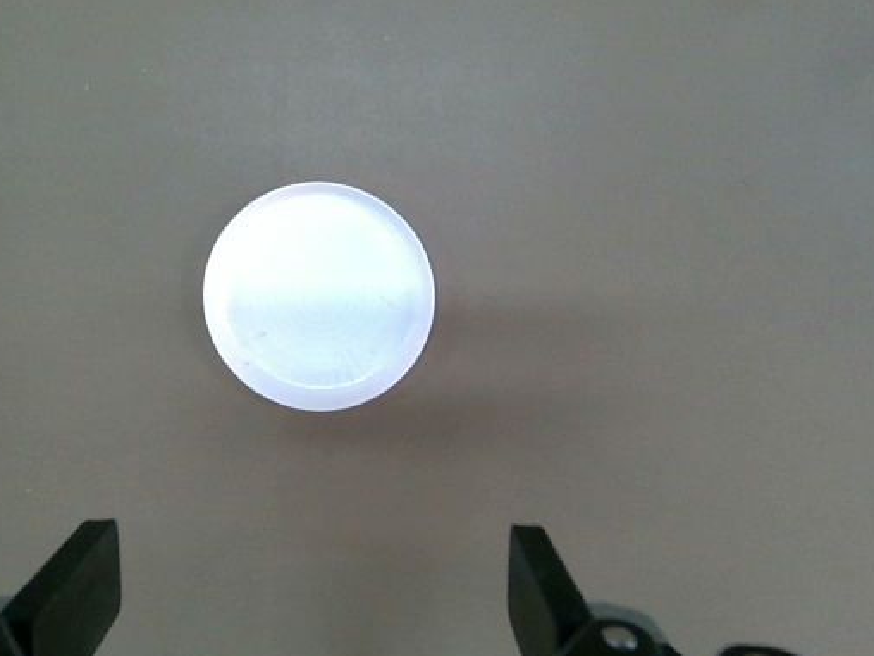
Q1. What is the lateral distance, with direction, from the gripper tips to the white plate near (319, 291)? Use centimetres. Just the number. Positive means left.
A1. 2

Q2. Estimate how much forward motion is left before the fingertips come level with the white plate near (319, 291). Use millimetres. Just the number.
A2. 380

